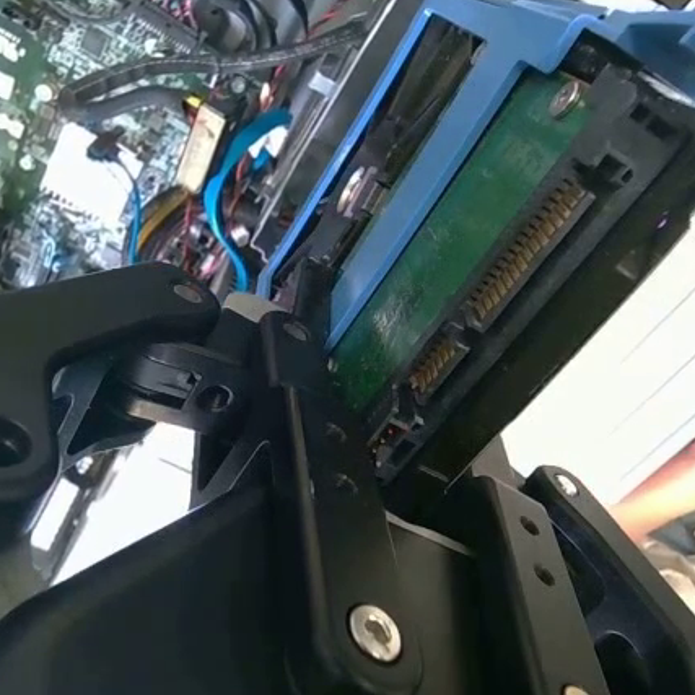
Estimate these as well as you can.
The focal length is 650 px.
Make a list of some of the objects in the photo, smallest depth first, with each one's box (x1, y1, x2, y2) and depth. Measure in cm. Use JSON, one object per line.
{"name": "black cable", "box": [59, 23, 366, 116], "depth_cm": 19.3}
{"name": "blue flat cable", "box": [203, 109, 291, 291], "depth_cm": 26.2}

